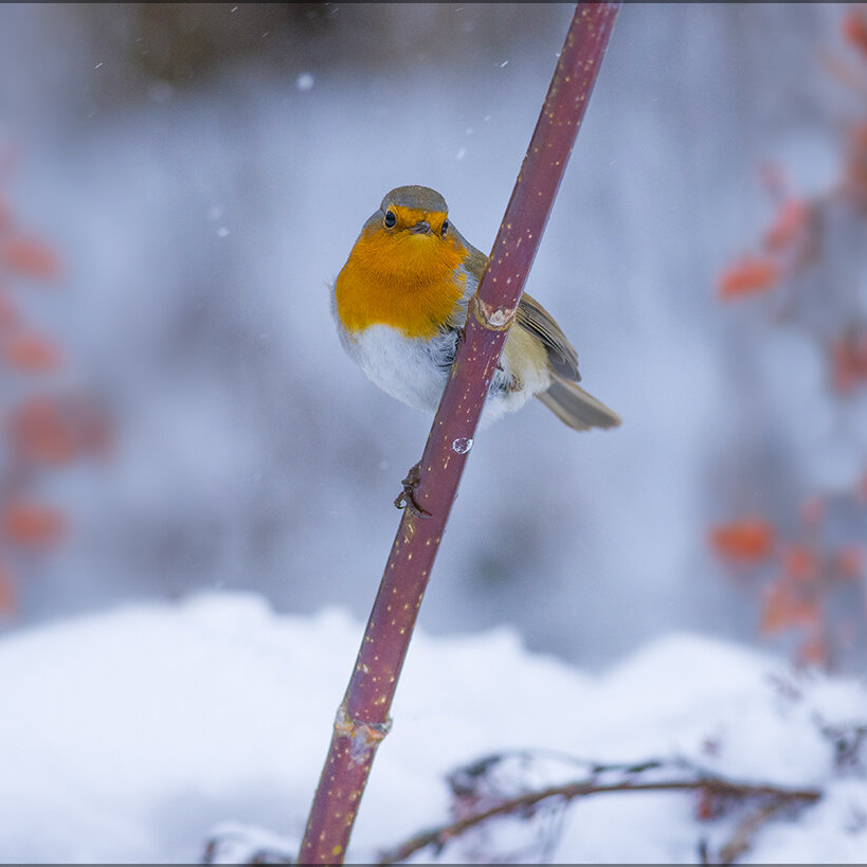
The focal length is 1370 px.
The spot at (357,722) appears at a camera distance of 41 cm.
As for the spot at (396,300) and the spot at (712,745), the farther away is the spot at (712,745).
The bird at (430,318) appears at a camera distance of 44 cm.
The 3D distance between the spot at (712,745) and the spot at (396,300) comes to 32 cm.
